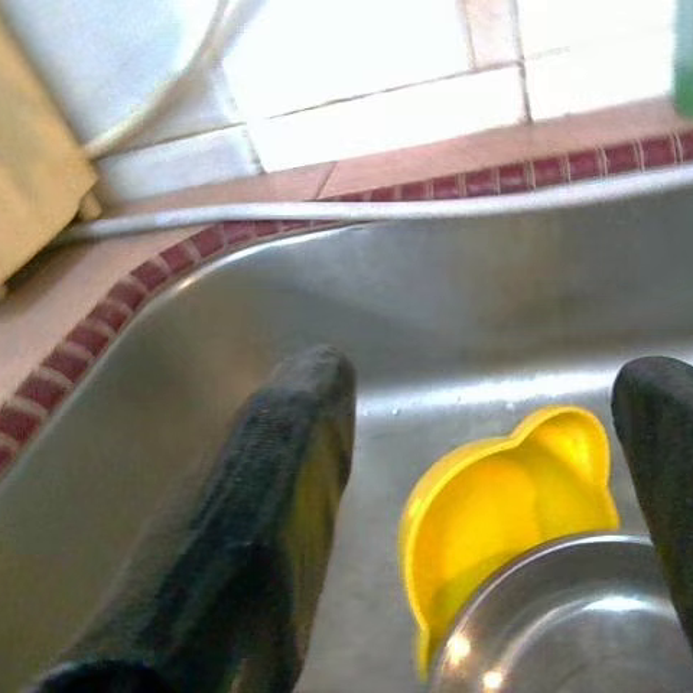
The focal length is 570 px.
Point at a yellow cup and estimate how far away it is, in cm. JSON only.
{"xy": [497, 498], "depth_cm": 28.9}
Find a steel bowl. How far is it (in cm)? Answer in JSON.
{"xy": [576, 628], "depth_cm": 26.6}
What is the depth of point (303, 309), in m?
0.358
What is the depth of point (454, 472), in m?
0.270
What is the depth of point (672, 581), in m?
0.078
